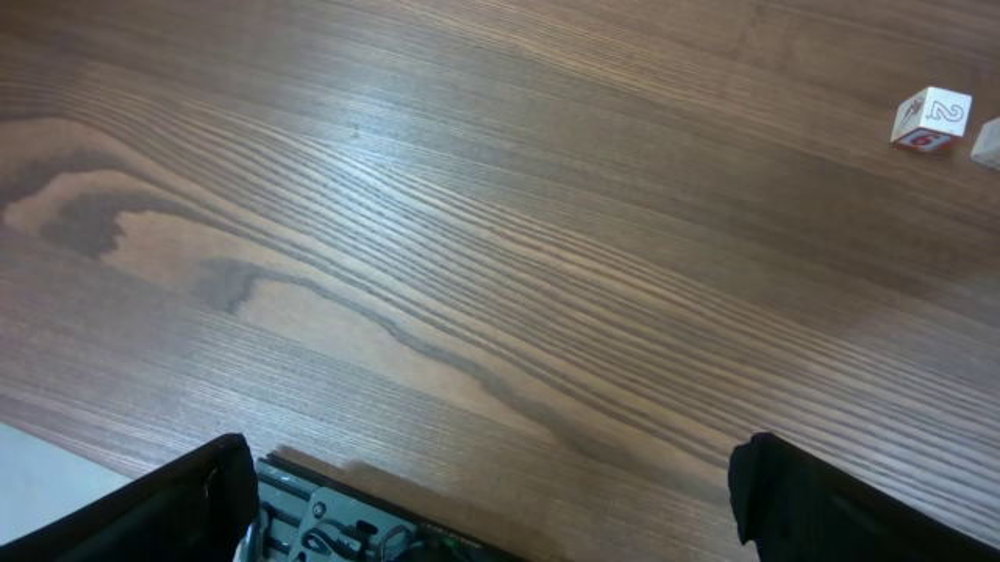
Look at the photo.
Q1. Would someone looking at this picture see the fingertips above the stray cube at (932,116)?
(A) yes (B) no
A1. B

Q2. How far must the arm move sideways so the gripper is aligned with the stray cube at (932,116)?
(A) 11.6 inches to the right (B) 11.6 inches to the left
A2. A

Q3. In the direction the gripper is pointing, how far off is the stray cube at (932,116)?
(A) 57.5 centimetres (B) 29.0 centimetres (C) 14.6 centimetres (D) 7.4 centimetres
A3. B

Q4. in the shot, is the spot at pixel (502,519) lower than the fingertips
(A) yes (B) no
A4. A

